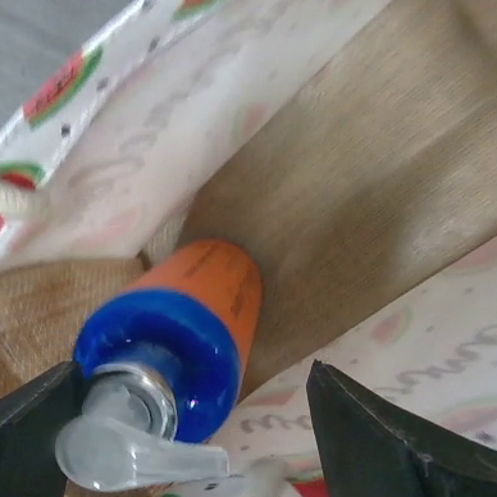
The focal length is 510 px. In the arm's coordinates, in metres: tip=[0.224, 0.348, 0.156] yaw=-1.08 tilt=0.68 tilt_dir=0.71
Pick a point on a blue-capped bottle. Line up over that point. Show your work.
Blue-capped bottle: pixel (162, 352)
Spot straight below the gripper: (198, 366)
Gap right in the image ≈ -0.010 m
Gap up in the image ≈ 0.004 m
Image right, in the arm's axes = (cos(yaw), sin(yaw)) = (cos(-1.08), sin(-1.08)) = (0.471, -0.882)
Image up, in the arm's axes = (-sin(yaw), cos(yaw)) = (0.882, 0.471)
Move = gap right × image right + gap up × image up = -0.010 × (0.471, -0.882) + 0.004 × (0.882, 0.471) = (-0.001, 0.011) m
Goal = tip + move = (0.224, 0.348) + (-0.001, 0.011) = (0.223, 0.359) m
Distance to move = √((-0.001)² + 0.011²) = 0.011 m
Lined up before the move (within 0.02 m)? 0.011 < 0.02, so yes
